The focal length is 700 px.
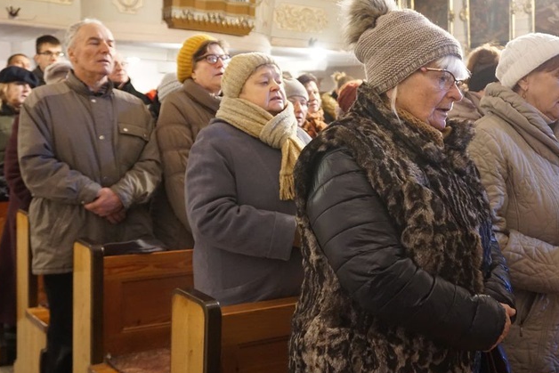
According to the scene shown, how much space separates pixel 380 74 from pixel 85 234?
1.68 meters

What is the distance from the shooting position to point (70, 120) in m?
2.74

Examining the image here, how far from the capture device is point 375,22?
1527mm

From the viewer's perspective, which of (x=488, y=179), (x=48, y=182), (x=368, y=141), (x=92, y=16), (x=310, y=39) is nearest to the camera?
(x=368, y=141)

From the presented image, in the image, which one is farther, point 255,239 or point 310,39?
point 310,39

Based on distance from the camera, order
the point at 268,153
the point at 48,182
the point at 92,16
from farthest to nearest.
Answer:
the point at 92,16, the point at 48,182, the point at 268,153

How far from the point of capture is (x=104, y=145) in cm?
279

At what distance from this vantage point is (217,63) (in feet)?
9.24

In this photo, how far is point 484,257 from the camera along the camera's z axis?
1458 mm

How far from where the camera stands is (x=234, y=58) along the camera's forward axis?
2.27 meters

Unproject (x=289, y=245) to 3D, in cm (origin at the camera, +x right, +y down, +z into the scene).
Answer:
(3, 17, 200)

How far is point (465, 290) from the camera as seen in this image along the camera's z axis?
1293 mm

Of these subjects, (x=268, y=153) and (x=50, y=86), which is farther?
(x=50, y=86)

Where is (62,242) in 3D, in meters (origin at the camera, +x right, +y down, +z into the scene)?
(-0.84, 0.22, 2.73)

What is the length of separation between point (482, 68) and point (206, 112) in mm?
1095

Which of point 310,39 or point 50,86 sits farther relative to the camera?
point 310,39

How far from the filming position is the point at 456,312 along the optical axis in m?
1.26

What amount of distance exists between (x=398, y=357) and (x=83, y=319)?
1.53m

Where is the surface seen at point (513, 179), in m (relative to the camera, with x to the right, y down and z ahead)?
(0.61, -0.02, 1.82)

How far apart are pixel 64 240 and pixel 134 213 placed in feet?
0.97

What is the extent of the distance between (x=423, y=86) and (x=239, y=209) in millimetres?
749

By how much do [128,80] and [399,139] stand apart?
2.85 m

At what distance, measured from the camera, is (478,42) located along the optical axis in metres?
10.2
